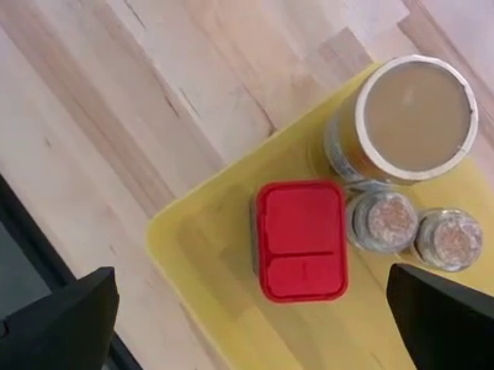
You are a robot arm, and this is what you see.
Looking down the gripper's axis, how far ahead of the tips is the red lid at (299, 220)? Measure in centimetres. ~10.6 centimetres.
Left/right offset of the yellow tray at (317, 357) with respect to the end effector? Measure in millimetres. Right 58 millimetres.
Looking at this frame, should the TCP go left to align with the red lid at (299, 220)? Nope.
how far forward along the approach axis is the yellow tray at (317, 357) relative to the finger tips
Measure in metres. ~0.148 metres.
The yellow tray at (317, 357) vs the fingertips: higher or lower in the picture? Lower.
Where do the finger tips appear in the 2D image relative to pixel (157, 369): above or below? Above.
